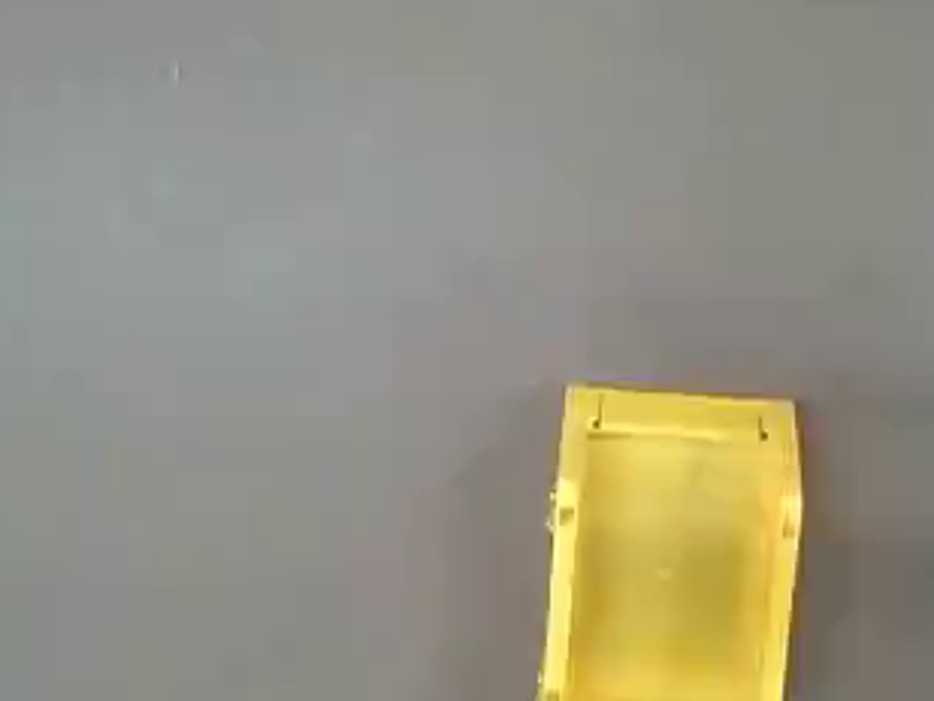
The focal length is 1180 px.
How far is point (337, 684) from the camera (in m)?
0.63
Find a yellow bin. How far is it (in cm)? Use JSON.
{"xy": [678, 494], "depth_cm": 61.0}
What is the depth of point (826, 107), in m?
0.59
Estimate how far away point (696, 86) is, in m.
0.58
